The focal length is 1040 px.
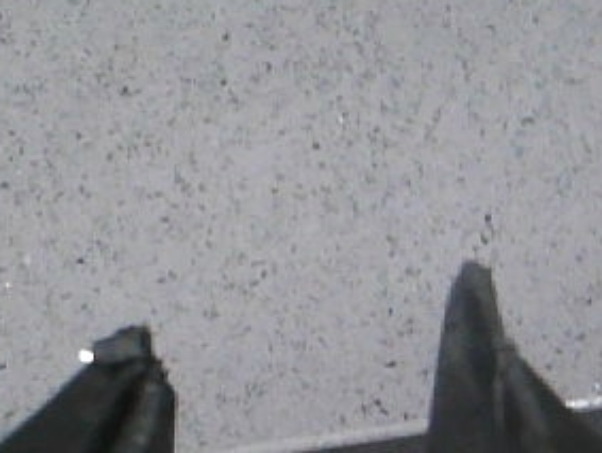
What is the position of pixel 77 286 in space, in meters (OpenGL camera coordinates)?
(-0.067, -0.018, -0.319)

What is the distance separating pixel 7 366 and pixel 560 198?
17.8cm

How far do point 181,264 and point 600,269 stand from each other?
0.130 m

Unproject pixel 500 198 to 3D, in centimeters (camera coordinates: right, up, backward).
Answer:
(6.4, 0.9, -33.5)

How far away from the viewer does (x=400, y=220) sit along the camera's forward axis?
1.087 ft

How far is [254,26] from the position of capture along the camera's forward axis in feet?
1.206

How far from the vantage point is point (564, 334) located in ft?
1.027

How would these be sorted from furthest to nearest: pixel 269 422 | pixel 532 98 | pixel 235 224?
pixel 532 98
pixel 235 224
pixel 269 422

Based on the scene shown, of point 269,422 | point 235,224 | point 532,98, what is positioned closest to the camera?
point 269,422

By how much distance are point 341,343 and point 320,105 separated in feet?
0.282

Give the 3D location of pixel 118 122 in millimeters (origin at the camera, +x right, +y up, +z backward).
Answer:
(-61, 35, -347)

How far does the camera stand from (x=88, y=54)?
0.360 meters

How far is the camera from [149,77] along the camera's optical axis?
35.6 cm

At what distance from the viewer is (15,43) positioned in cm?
36.2

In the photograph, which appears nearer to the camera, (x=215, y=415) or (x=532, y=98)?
(x=215, y=415)

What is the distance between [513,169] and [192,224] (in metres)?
0.106

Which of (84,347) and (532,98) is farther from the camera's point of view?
(532,98)

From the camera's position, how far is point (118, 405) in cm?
10.0

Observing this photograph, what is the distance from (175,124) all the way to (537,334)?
0.443ft

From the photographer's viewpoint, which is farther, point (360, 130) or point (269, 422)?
point (360, 130)

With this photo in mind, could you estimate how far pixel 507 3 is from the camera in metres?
0.374

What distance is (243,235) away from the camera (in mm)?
328

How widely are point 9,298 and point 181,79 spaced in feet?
0.309
